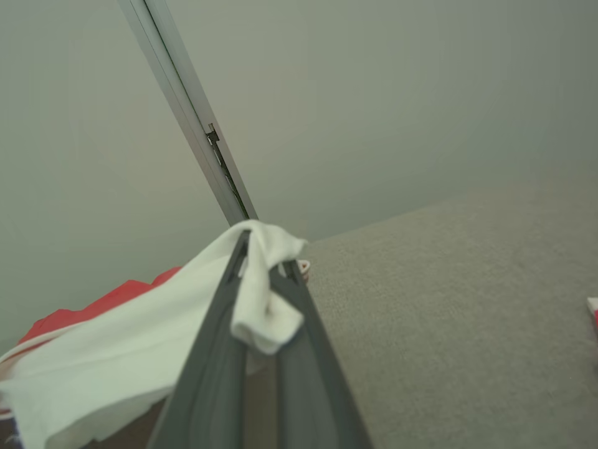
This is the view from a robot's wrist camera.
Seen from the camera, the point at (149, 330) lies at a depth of 0.105m.
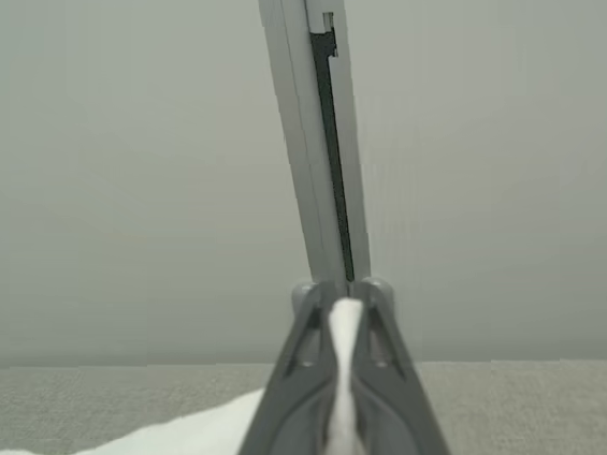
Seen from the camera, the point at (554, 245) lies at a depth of 0.495m.
